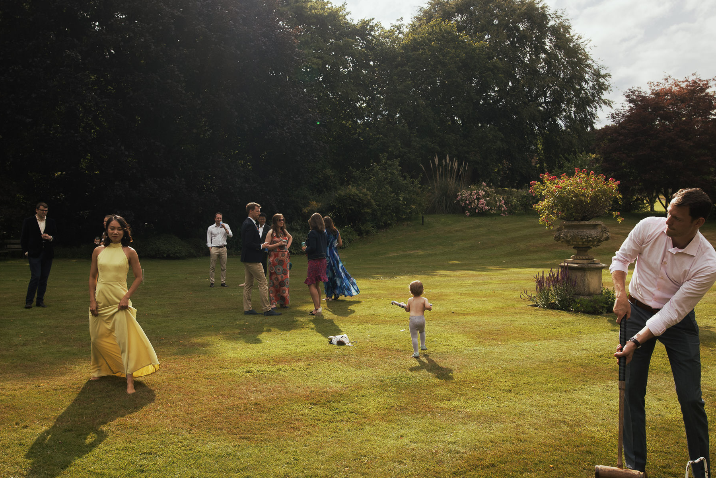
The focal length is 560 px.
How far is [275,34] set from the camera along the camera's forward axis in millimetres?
28389

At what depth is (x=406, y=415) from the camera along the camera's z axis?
5717 mm

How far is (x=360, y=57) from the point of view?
40032 millimetres

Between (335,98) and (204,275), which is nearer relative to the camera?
(204,275)

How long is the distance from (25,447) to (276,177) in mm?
24997

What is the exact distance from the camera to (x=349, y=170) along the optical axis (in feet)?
134

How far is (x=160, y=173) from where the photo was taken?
2617cm

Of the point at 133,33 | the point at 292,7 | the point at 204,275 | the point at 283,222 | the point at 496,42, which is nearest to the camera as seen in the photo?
the point at 283,222

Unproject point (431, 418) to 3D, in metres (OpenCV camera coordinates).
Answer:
(0.74, 1.79, 5.62)

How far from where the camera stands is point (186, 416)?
5.70 meters

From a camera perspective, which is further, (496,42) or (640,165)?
(496,42)

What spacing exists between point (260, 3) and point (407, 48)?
15929mm

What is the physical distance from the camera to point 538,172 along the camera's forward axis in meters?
46.2

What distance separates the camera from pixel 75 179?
84.4ft

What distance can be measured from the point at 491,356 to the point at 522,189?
120ft

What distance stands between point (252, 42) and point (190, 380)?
23.1 m

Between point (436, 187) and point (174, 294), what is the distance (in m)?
25.9

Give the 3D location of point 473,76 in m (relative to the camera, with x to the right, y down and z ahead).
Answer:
(8.87, -12.45, 42.82)

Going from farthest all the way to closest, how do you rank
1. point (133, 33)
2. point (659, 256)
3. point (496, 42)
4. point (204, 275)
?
point (496, 42), point (133, 33), point (204, 275), point (659, 256)

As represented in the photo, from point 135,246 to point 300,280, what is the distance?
10672mm

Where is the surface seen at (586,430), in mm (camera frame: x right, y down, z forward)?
(2163, 1813, 5368)

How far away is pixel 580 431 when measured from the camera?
5340 millimetres

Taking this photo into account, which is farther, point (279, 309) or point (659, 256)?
point (279, 309)
